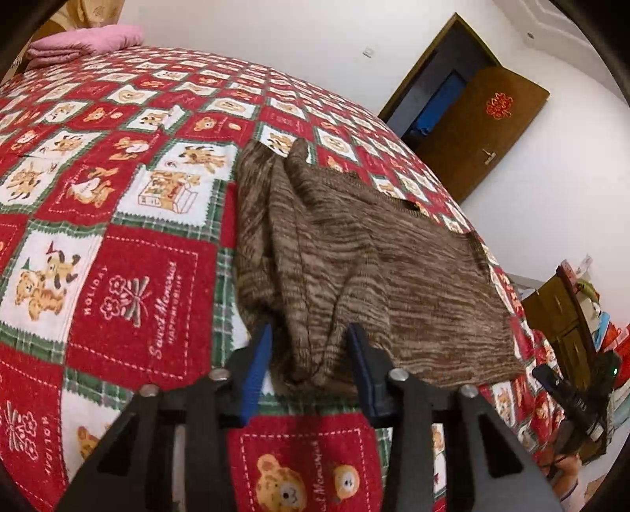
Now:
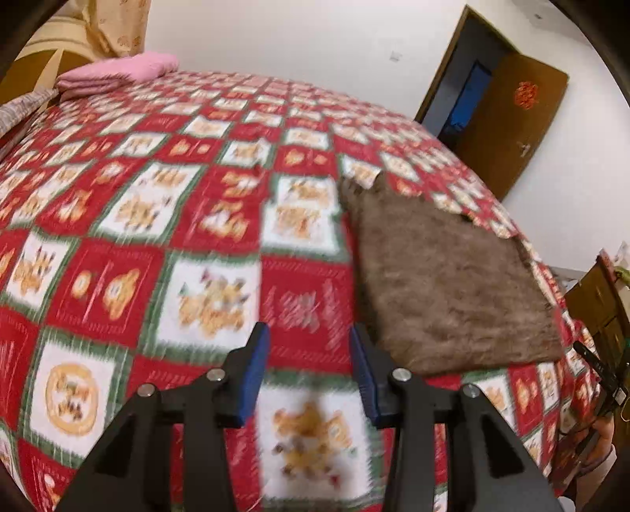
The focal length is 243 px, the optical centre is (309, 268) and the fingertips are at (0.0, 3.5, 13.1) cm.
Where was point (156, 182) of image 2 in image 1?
[54, 149]
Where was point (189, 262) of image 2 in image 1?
[42, 234]
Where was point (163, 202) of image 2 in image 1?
[50, 169]
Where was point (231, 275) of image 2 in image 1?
[71, 250]
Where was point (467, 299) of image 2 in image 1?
[399, 301]
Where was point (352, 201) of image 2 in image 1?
[247, 166]
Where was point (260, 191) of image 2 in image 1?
[144, 155]
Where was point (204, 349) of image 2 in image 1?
[25, 335]
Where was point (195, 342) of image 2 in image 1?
[20, 326]
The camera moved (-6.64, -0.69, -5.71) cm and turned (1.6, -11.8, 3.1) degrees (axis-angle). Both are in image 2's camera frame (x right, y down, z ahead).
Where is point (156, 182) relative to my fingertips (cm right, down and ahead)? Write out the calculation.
Match in image 1: (54, 149)
Lens distortion: too large to triangulate
Depth by eye ≈ 22.7 cm
Right of the camera ≈ -17.7 cm
Down from the camera ≈ -9.9 cm
Offset = (right, down, depth) - fingertips = (-17.7, -9.9, 22.7) - (0.0, 3.5, 13.1) = (-17.7, -13.4, 9.6) cm
Is that point where the fingertips would close? no
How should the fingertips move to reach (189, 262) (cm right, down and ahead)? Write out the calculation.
Match in image 1: (42, 234)
Lens distortion: too large to triangulate
Depth by eye ≈ 17.6 cm
Right of the camera ≈ -9.5 cm
Down from the camera ≈ -0.5 cm
Offset = (right, down, depth) - fingertips = (-9.5, -0.5, 17.6) - (0.0, 3.5, 13.1) = (-9.5, -4.0, 4.5) cm
Is that point where the fingertips would close? no
